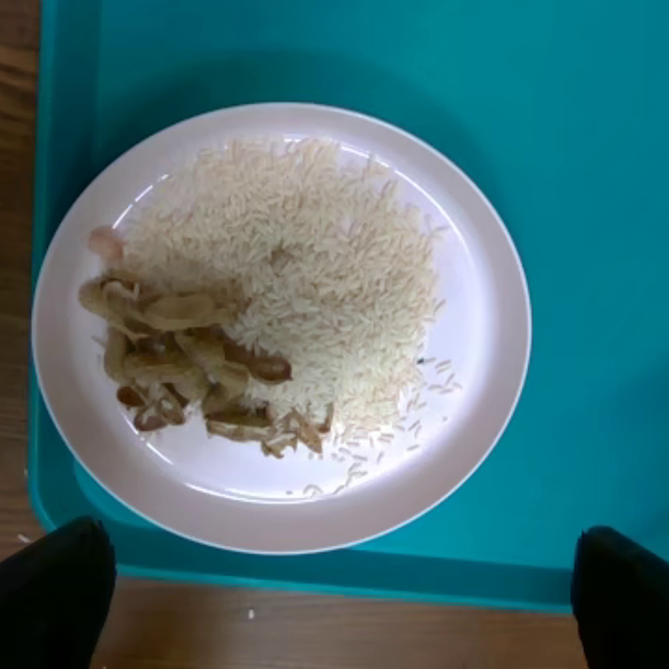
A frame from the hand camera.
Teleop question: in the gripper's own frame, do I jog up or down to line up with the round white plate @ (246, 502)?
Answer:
Down.
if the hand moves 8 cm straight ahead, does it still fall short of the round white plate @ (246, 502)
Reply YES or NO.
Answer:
YES.
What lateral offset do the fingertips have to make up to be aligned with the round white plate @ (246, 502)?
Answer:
4.4 cm to the left.
